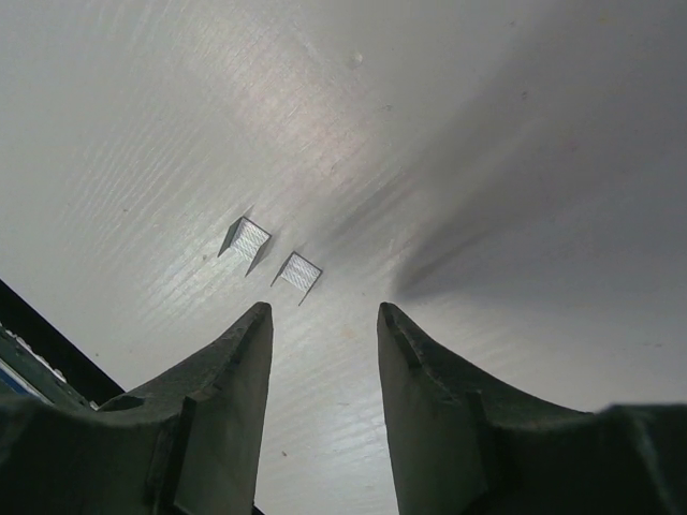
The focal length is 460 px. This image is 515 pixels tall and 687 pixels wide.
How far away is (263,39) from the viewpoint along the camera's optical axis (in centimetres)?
12.2

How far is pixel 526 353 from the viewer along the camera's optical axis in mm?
147

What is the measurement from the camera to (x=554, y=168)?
11.4 cm

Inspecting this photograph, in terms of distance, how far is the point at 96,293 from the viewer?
219mm

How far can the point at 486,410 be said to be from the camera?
0.225 feet

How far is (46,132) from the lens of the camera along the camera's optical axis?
0.172 metres

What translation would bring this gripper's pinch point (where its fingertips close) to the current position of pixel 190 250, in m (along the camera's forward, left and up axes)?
(0.029, 0.053, 0.020)

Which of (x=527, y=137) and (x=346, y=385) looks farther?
(x=346, y=385)

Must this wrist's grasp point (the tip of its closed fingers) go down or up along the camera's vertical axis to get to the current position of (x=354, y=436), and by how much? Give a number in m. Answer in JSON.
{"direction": "down", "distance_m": 0.062}

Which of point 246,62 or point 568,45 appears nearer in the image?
point 568,45

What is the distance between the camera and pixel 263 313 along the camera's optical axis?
134 millimetres

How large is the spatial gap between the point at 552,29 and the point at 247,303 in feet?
0.444

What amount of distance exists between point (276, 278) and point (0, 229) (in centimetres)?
15.5

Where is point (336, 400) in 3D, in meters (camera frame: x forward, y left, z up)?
(0.195, 0.003, -0.061)

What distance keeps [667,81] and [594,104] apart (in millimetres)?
13

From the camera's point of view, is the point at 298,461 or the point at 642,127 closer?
the point at 642,127

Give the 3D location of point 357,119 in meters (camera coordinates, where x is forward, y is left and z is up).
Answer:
(0.125, -0.004, 0.037)

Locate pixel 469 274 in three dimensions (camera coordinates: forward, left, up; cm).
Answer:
(13.9, -3.7, -0.5)

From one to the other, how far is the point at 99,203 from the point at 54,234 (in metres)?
0.042

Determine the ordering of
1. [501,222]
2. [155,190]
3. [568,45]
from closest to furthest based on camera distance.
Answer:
[568,45]
[501,222]
[155,190]

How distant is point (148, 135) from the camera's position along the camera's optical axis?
0.507 ft

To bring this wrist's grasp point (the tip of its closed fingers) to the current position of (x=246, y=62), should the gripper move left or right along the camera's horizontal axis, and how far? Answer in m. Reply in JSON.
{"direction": "left", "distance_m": 0.021}

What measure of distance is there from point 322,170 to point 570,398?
10.8 centimetres

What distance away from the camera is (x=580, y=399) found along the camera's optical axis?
5.87 inches

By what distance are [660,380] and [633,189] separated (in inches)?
2.42

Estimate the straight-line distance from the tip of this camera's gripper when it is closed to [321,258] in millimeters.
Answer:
18

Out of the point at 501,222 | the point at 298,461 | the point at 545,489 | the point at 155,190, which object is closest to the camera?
the point at 545,489
